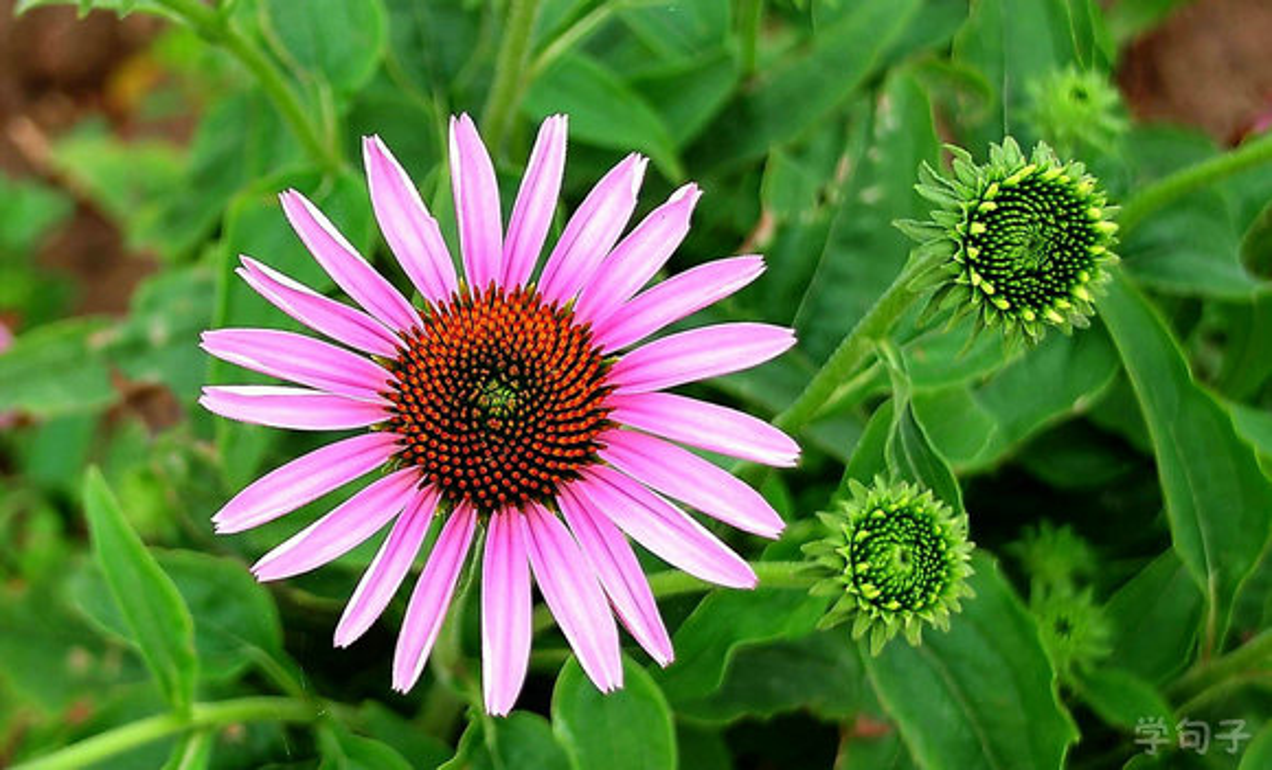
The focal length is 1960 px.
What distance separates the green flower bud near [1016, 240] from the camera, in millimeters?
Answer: Roughly 276 millimeters.
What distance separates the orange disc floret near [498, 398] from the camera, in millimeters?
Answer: Roughly 305 millimeters.
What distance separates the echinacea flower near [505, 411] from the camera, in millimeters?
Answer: Roughly 305 millimeters.
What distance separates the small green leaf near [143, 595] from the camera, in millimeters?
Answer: Roughly 298 millimeters.
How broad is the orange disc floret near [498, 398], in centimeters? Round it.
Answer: That'd be about 3 centimeters.
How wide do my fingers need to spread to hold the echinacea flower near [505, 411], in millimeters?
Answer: Looks like 89 millimeters.
